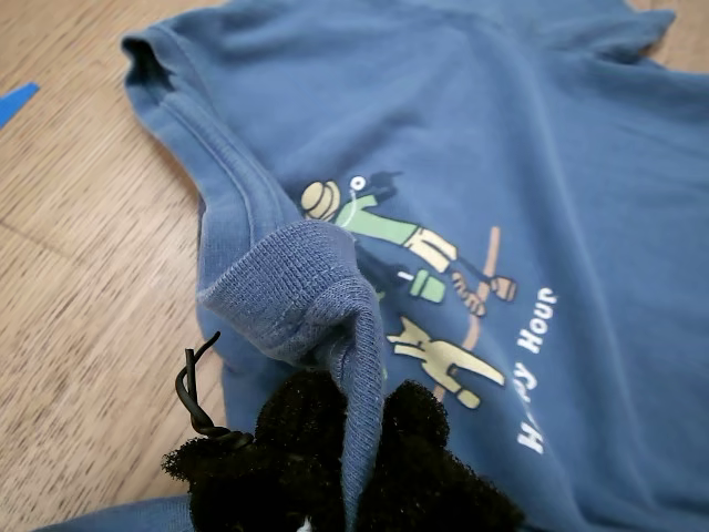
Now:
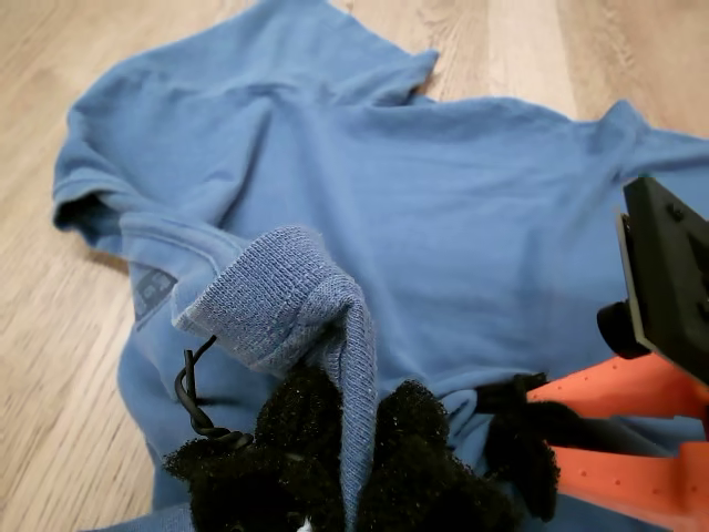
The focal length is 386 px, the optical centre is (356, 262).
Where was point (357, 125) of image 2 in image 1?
[571, 78]
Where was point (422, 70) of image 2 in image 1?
[657, 29]
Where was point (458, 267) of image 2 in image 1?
[689, 276]
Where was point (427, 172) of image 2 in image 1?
[652, 151]
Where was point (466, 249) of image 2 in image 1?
[700, 257]
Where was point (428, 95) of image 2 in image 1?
[654, 60]
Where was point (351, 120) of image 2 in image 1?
[565, 70]
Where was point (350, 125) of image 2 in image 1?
[563, 77]
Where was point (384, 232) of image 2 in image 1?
[601, 213]
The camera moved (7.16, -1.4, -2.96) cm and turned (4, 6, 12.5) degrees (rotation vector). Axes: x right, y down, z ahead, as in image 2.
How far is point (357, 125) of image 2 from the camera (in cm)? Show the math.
Same point in image 1: (571, 78)
Lens distortion: small
Without the rotation = (571, 78) rotated by (-4, -6, -12.5) degrees = (477, 83)
Disparity in x = 477 − 357 = 120 px
Pixels from centre = 477 − 356 = 121 px
Depth = (focal length × move right − pixels from centre × move ahead) / disparity = (386 × 7.16 − 121 × (-2.96)) / 120 = (2763.76 − (-358.16)) / 120 = 3121.92 / 120 = 26.0 cm
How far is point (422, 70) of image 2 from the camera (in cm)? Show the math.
Same point in image 1: (657, 29)
Lens distortion: small
Without the rotation = (657, 29) rotated by (-4, -6, -12.5) degrees = (539, 29)
Disparity in x = 539 − 422 = 117 px
Pixels from centre = 539 − 356 = 183 px
Depth = (focal length × move right − pixels from centre × move ahead) / disparity = (386 × 7.16 − 183 × (-2.96)) / 117 = (2763.76 − (-541.68)) / 117 = 3305.44 / 117 = 28.3 cm
